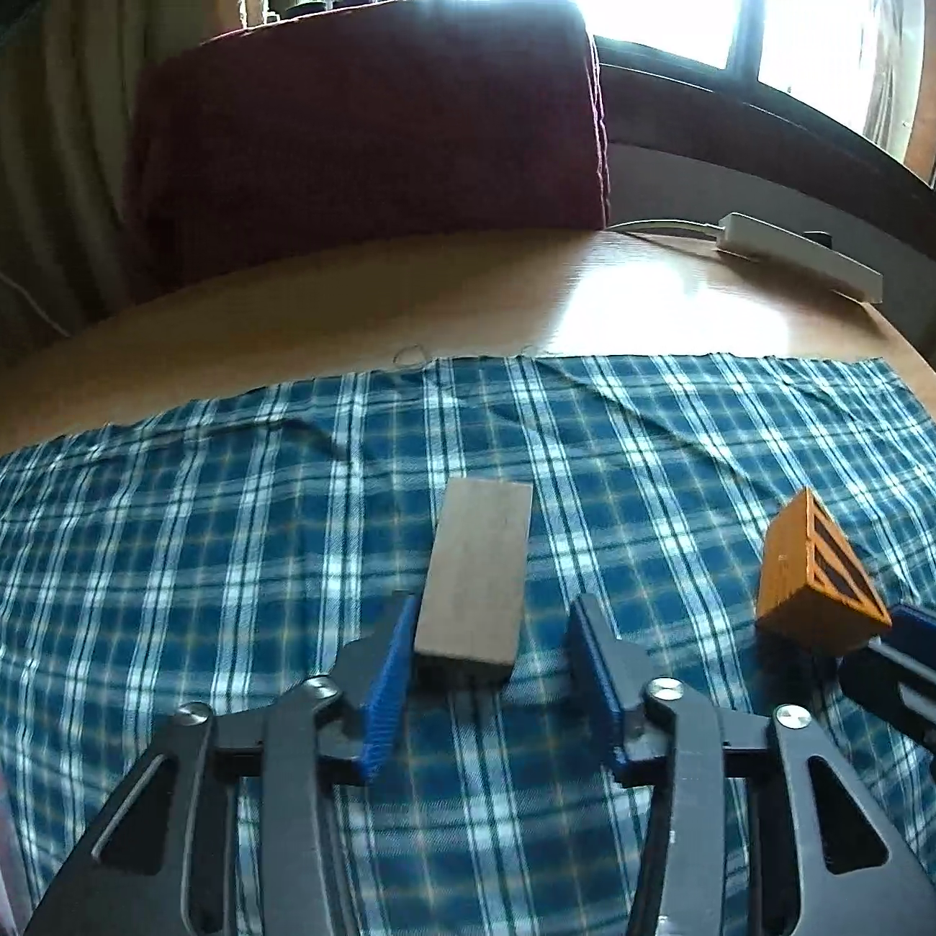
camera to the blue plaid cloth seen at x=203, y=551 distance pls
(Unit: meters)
Roughly 0.124 m from the viewpoint.

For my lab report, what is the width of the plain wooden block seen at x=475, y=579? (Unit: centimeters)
Around 2.4 cm across.

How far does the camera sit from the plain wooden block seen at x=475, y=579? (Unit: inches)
I'd say 4.2 in.

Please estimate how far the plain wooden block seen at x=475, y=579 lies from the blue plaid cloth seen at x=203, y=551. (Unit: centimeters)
Approximately 9.3 cm.

